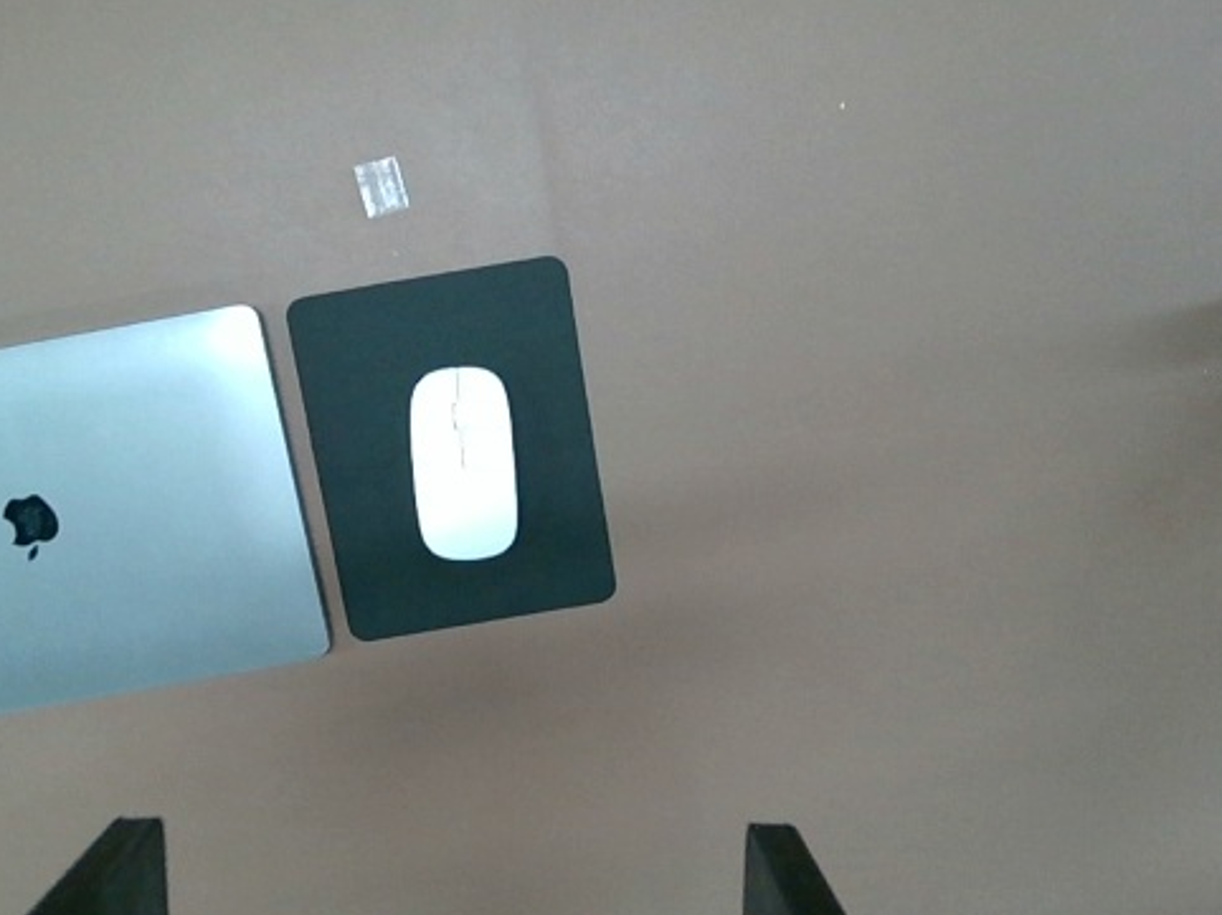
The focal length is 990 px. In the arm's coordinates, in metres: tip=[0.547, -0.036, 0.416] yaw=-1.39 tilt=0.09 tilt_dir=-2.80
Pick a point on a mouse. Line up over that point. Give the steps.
Mouse: at (465, 470)
Going straight down, the gripper lands at: (491, 453)
Offset right in the picture ≈ -0.015 m
Offset up in the picture ≈ -0.009 m
Picture right, in the arm's axes = (cos(yaw), sin(yaw)) = (cos(-1.39), sin(-1.39)) = (0.180, -0.984)
Picture up, in the arm's axes = (-sin(yaw), cos(yaw)) = (0.984, 0.180)
Move = offset right × picture right + offset up × picture up = -0.015 × (0.180, -0.984) + (-0.009) × (0.984, 0.180) = (-0.012, 0.013) m
New position = tip + move = (0.547, -0.036) + (-0.012, 0.013) = (0.535, -0.023) m
Distance to move = √((-0.012)² + 0.013²) = 0.018 m
Lined up to begin with (within 0.02 m)? 0.018 < 0.02, so yes
